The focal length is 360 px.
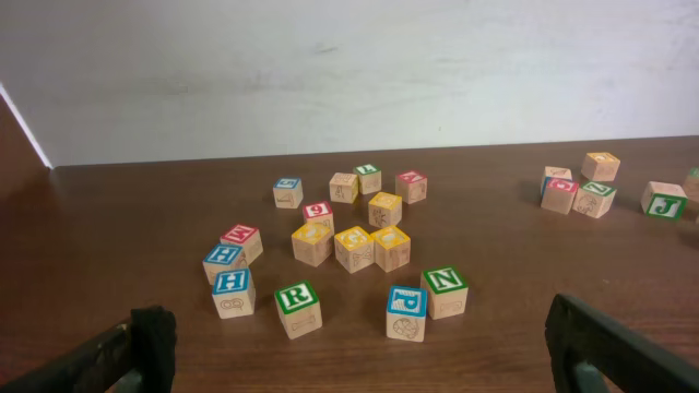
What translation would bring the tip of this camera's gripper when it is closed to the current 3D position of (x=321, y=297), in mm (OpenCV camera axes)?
(-25, 60, 237)

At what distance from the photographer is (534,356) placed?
26.8 centimetres

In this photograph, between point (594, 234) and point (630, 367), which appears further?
point (594, 234)

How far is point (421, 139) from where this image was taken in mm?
613

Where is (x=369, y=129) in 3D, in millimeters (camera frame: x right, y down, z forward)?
(34, -115, 604)

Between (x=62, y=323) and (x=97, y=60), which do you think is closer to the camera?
(x=62, y=323)

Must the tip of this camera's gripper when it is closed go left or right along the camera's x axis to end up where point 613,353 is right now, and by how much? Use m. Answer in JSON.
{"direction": "right", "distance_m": 0.051}

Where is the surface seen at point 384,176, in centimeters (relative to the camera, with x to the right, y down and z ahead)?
(5.3, -3.1, 53.9)

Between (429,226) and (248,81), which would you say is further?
(248,81)

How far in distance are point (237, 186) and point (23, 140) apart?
39.2cm

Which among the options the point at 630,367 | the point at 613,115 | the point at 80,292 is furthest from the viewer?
the point at 613,115

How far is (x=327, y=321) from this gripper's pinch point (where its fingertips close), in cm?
22.6

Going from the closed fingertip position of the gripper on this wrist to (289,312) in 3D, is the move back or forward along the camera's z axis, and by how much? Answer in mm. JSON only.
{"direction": "forward", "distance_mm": 185}

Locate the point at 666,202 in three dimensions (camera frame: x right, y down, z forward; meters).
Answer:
(0.360, 0.006, 0.399)

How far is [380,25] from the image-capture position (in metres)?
0.52

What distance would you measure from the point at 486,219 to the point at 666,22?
42.7cm

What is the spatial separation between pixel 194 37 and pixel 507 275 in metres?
0.54

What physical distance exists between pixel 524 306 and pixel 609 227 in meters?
0.18

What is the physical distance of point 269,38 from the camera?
534 mm

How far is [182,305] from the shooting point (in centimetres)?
33.3

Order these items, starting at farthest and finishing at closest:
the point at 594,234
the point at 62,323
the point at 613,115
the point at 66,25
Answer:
the point at 613,115 > the point at 66,25 > the point at 594,234 > the point at 62,323

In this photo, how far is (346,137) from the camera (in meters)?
0.61

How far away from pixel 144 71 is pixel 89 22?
0.309ft

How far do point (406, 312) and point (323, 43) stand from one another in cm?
42.4

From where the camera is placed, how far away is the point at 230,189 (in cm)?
53.0

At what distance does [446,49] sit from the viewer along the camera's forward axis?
1.771 feet

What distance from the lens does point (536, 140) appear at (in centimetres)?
61.3
